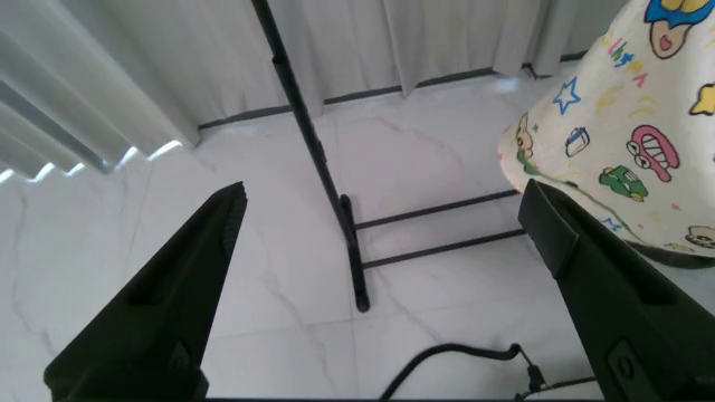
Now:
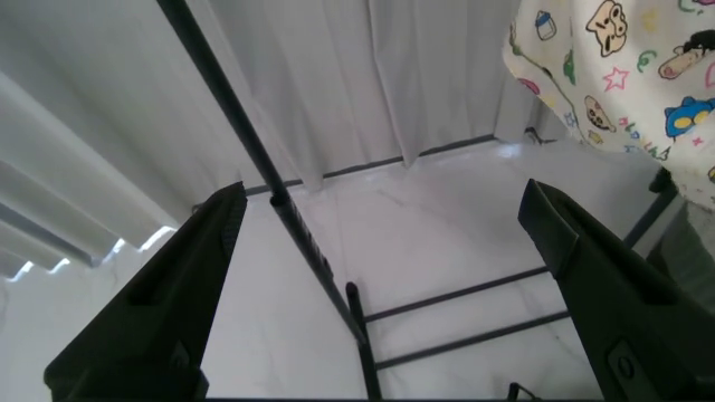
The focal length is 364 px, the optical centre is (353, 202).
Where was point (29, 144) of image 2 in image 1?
[48, 42]
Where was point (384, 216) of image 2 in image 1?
[381, 139]
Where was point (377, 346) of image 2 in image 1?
[364, 250]
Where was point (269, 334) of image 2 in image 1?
[268, 236]
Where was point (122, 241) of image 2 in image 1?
[134, 149]
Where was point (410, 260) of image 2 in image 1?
[401, 179]
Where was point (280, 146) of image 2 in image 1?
hidden
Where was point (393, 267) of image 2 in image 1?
[385, 184]
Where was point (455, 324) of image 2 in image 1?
[437, 234]
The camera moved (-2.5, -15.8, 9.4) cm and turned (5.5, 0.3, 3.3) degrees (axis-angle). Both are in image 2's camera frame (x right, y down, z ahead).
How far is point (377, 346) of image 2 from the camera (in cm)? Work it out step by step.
Same point in image 1: (364, 250)
Lens distortion: small
With the camera's turn undone = (364, 250) rotated by (-5.5, -0.3, -3.3) degrees = (366, 285)
Shift in y = 285 - 346 = -61 px
Pixels from centre = 285 - 202 = 83 px
Depth = (focal length * move down - pixels from centre * move ahead) / shift = (364 * (-15.8) - 83 * 9.4) / (-61) = (-5751.2 - 780.2) / (-61) = -6531.4 / (-61) = 107.1 cm
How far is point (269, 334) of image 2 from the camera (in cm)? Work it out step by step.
Same point in image 1: (268, 236)
Lens distortion: small
With the camera's turn undone = (268, 236) rotated by (-5.5, -0.3, -3.3) degrees = (268, 277)
Shift in y = 277 - 334 = -57 px
Pixels from centre = 277 - 202 = 75 px
Depth = (focal length * move down - pixels from centre * move ahead) / shift = (364 * (-15.8) - 75 * 9.4) / (-57) = (-5751.2 - 705) / (-57) = -6456.2 / (-57) = 113.3 cm
